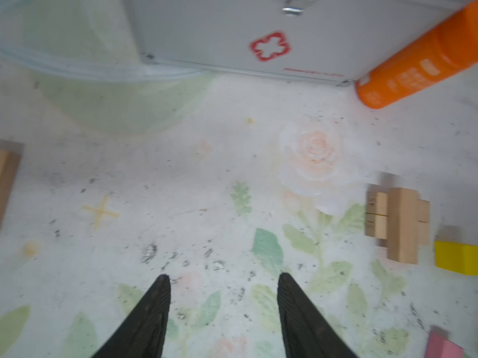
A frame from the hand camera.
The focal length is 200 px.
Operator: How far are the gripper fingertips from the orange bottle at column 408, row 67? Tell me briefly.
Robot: 258 mm.
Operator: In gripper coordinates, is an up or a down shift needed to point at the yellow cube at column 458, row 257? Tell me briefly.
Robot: The gripper should go down.
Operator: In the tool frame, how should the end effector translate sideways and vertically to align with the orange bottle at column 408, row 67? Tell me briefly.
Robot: You'd move 185 mm right and 85 mm up.
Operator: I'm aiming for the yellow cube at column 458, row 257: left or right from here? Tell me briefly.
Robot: That's right.
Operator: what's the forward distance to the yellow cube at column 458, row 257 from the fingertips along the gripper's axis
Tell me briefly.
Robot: I'd say 102 mm.
